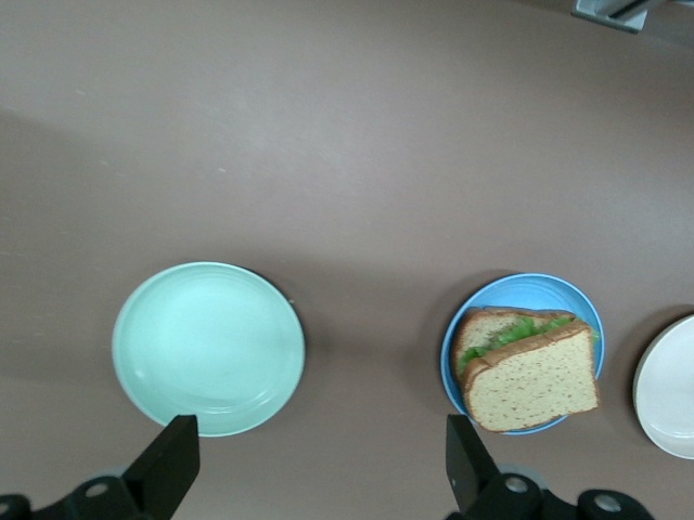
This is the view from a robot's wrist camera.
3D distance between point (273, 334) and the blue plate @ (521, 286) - 29.0 centimeters.
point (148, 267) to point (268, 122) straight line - 20.3 centimeters.
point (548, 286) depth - 48.9 centimeters.
